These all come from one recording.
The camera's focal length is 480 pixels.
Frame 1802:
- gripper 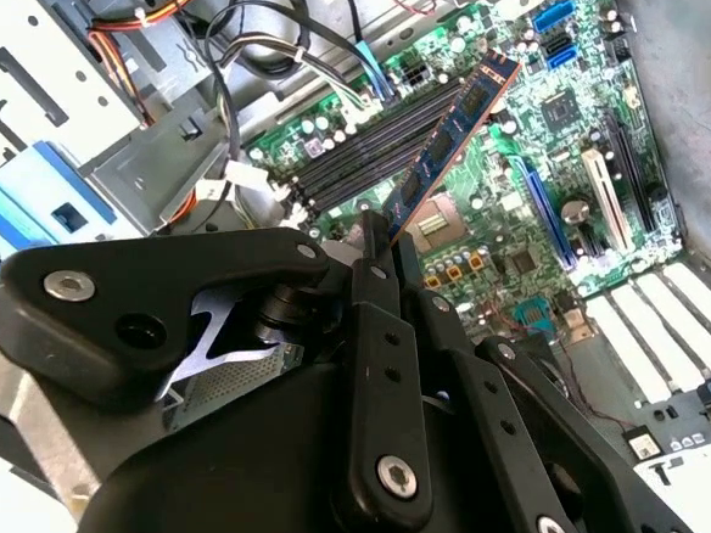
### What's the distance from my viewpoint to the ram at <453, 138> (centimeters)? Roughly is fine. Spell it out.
Fourteen centimetres

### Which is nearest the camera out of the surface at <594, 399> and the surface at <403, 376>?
The surface at <403, 376>

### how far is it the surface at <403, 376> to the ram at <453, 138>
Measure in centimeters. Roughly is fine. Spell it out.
Nine centimetres

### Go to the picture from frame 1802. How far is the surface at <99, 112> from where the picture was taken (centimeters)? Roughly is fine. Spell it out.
Eighteen centimetres

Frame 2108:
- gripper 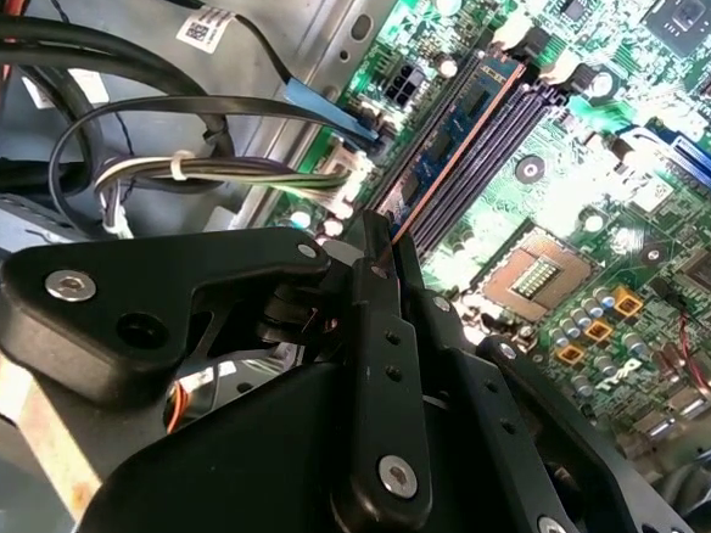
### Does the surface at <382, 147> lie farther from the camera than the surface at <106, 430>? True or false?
True

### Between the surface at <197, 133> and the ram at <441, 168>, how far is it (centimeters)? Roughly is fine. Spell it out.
Ten centimetres

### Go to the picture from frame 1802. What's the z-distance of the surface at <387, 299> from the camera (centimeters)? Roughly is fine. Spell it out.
Eleven centimetres

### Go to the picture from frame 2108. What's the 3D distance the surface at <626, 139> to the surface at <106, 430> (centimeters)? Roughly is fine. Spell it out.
Nineteen centimetres

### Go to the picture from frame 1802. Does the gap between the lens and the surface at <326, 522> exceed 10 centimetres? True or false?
False

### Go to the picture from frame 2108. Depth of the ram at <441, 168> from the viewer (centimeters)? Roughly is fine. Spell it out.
Eighteen centimetres

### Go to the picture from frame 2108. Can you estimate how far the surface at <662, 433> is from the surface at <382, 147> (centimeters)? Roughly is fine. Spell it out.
Twenty-three centimetres

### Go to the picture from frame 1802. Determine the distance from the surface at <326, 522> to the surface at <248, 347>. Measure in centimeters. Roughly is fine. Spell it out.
Five centimetres

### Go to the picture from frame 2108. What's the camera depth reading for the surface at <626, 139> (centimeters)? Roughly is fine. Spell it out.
Eighteen centimetres

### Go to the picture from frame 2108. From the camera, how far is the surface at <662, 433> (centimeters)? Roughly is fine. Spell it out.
Twenty-seven centimetres

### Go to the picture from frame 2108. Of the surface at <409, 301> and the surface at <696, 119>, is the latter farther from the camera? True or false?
True

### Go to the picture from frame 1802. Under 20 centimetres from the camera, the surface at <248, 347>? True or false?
True

